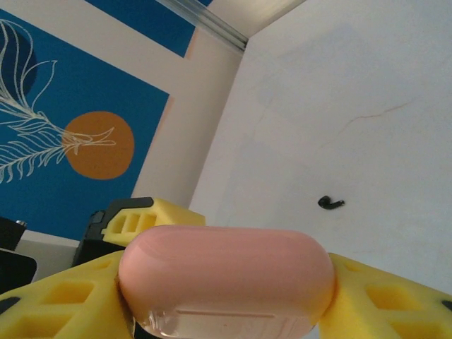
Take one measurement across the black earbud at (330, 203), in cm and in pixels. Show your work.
Actual size: about 2.7 cm
Endpoints: (319, 200), (341, 206)
Apparent size = sqrt((341 - 319)^2 + (206 - 200)^2) = 23 px
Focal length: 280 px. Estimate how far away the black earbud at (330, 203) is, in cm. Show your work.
Distance = focal length * actual size / apparent size = 280 * 2.7 / 23 = 32.9 cm
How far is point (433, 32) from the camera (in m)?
0.305
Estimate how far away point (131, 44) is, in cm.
67.7
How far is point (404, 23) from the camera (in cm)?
34.2
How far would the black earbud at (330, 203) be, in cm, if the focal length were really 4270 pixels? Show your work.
Distance = focal length * actual size / apparent size = 4270 * 2.7 / 23 = 501.3 cm
